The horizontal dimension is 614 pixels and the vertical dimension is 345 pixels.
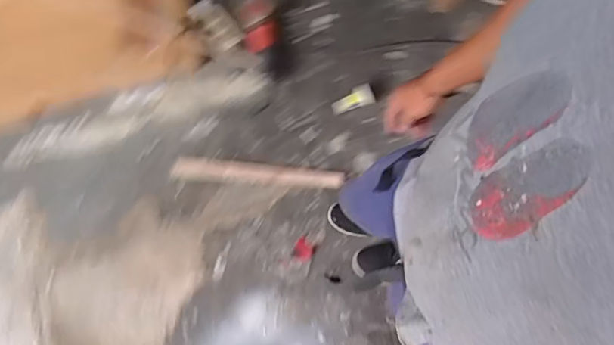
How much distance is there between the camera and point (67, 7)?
57.27 inches

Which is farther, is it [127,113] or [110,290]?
[127,113]

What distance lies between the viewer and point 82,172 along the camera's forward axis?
1.476 m

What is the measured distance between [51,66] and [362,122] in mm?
1062

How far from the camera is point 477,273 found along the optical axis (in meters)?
0.341

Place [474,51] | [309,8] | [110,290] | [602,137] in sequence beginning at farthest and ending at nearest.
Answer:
[309,8]
[110,290]
[474,51]
[602,137]

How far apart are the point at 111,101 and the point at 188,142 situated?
275 mm

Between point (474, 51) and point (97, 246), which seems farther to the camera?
point (97, 246)

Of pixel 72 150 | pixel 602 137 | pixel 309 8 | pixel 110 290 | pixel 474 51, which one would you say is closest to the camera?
pixel 602 137

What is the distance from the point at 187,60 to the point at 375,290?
3.064ft

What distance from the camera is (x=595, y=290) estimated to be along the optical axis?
0.789ft

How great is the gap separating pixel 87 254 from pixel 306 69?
855 mm

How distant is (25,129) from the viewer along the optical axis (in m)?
1.534

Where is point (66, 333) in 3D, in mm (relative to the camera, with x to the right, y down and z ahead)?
(-638, 427, 1275)

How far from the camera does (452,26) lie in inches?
64.66

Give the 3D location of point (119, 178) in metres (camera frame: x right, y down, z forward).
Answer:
(-0.583, 0.018, 1.489)

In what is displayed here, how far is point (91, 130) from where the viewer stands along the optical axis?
1.502 meters

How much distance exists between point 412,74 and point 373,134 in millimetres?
269

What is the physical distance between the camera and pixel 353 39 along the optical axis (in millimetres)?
1613

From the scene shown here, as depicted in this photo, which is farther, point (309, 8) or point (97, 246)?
point (309, 8)

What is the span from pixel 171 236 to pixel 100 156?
1.183 feet

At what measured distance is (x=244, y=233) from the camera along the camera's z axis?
1.416 m

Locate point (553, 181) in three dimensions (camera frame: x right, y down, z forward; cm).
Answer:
(14.0, 0.5, 27.2)
